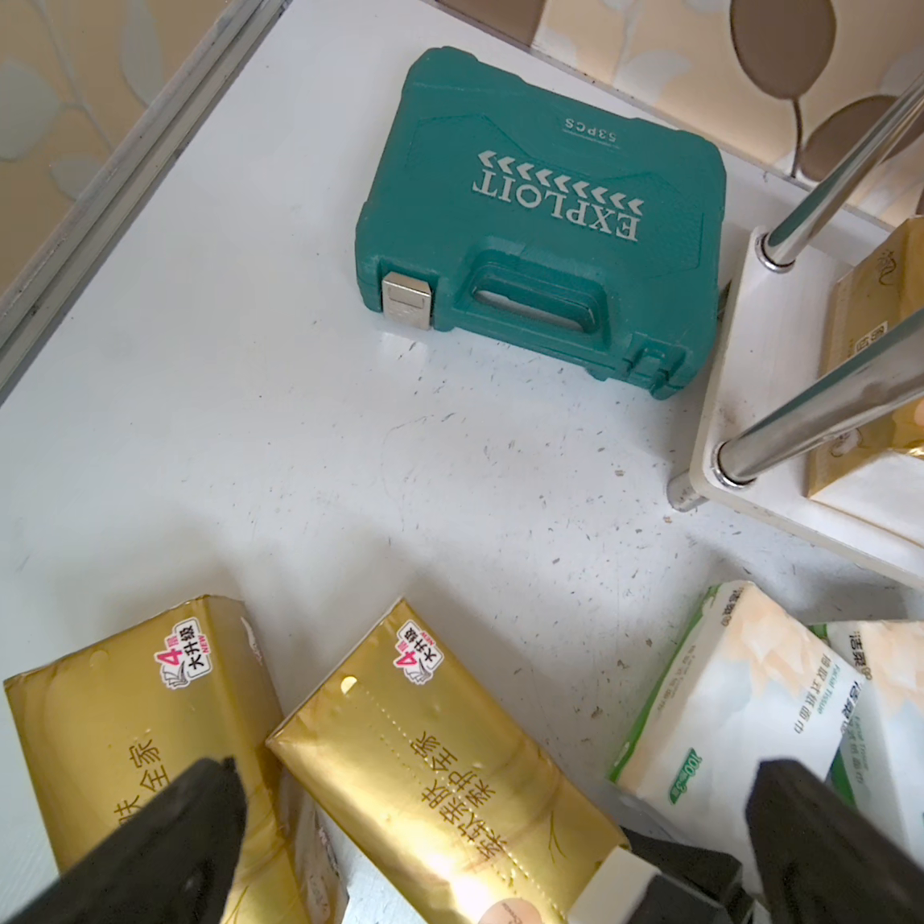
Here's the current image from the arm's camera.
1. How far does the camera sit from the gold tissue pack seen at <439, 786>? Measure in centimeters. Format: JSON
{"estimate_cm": 24.1}
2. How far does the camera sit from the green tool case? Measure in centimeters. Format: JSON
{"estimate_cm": 36.2}
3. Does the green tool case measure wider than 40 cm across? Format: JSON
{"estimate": false}
